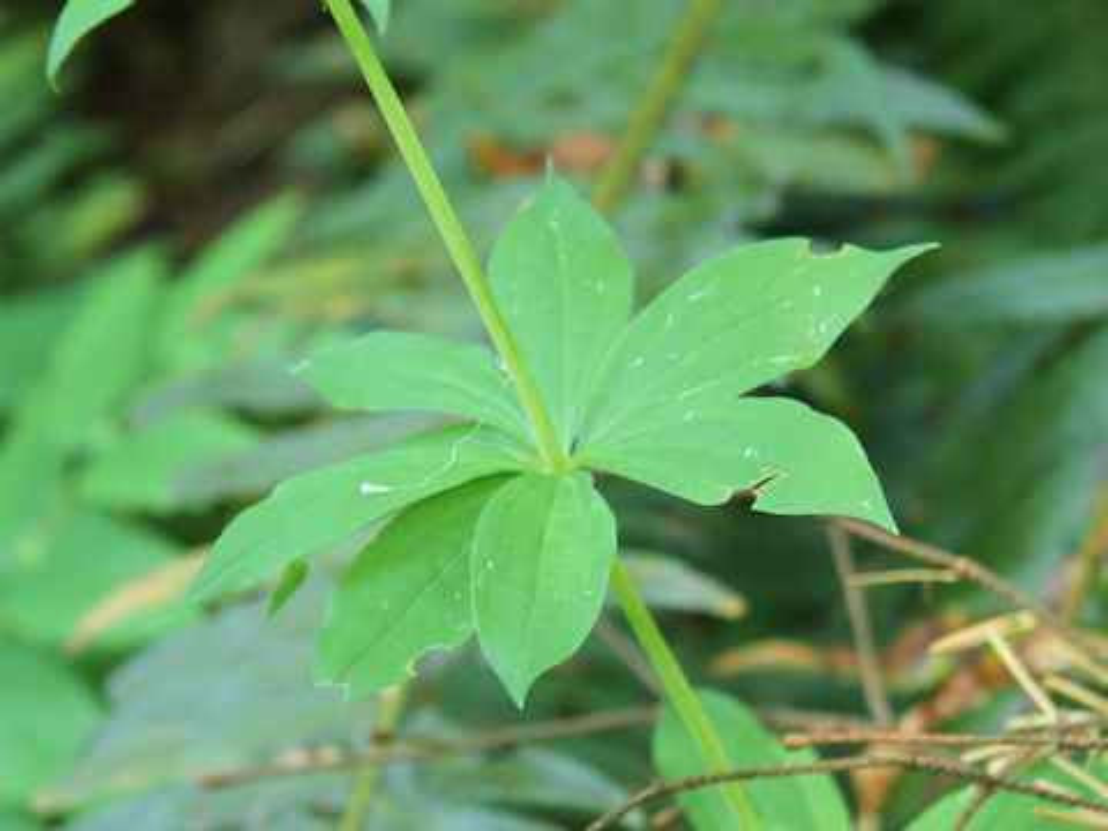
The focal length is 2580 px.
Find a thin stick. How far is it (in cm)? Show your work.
Location: (439, 749)
Edge pixels: (199, 781), (656, 716)
Size in pixels = sqrt((656 - 199)**2 + (781 - 716)**2) = 462 px
Physical size ~ 13.5 cm
Distance from the camera = focal length * physical size / size in pixels = 2580 * 13.5 / 462 = 75.4 cm
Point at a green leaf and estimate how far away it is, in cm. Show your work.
Location: (735, 328)
Edge pixels: (589, 402), (926, 245)
Size in pixels = sqrt((926 - 589)**2 + (402 - 245)**2) = 372 px
Physical size ~ 8.2 cm
Distance from the camera = focal length * physical size / size in pixels = 2580 * 8.2 / 372 = 56.9 cm
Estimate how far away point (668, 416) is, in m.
0.56
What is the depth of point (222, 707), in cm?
83.7
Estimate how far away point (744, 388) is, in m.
0.56
